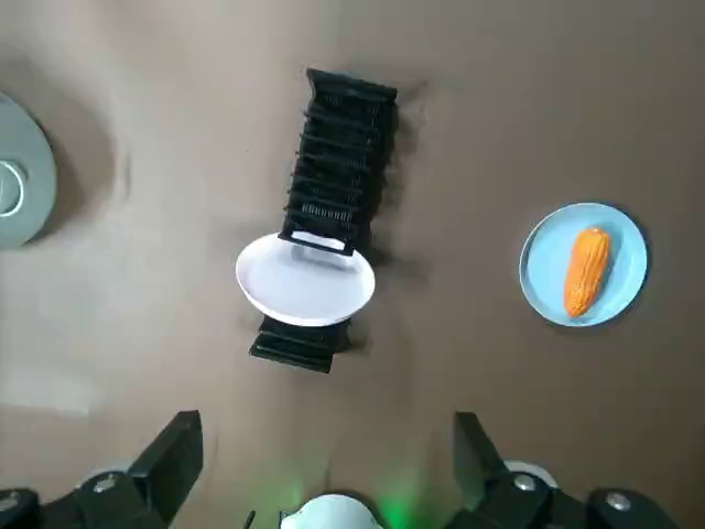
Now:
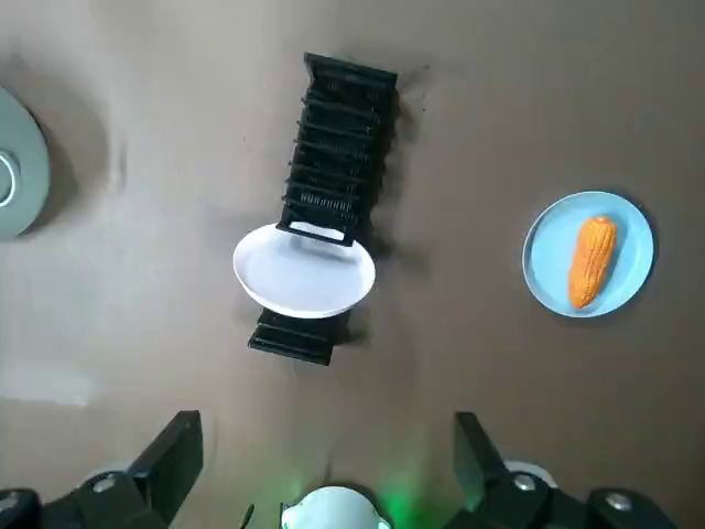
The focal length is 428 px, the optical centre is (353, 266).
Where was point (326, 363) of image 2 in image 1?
[326, 370]
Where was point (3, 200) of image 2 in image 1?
[12, 209]
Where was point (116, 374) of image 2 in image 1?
[117, 381]
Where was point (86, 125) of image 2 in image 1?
[92, 136]
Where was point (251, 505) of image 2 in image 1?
[252, 511]
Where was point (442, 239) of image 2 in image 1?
[440, 249]
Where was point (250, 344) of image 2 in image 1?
[251, 352]
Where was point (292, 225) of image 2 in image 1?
[293, 235]
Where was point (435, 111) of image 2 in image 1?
[434, 125]
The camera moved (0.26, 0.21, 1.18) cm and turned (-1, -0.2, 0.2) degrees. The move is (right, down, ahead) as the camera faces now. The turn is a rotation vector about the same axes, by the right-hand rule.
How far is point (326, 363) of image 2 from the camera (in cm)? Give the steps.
Same point in image 1: (326, 370)
Lens distortion: small
With the camera's turn undone = (326, 370) rotated by (1, 0.2, -0.2) degrees = (328, 362)
Disparity in x = 328 - 326 = 2 px, too small to triangulate
Estimated depth: about 60.2 cm
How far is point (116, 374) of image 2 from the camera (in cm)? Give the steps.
Same point in image 1: (117, 381)
Lens distortion: small
With the camera's turn undone = (117, 381) rotated by (1, 0.2, -0.2) degrees = (120, 374)
Disparity in x = 120 - 116 = 4 px, too small to triangulate
Estimated depth: about 70.6 cm
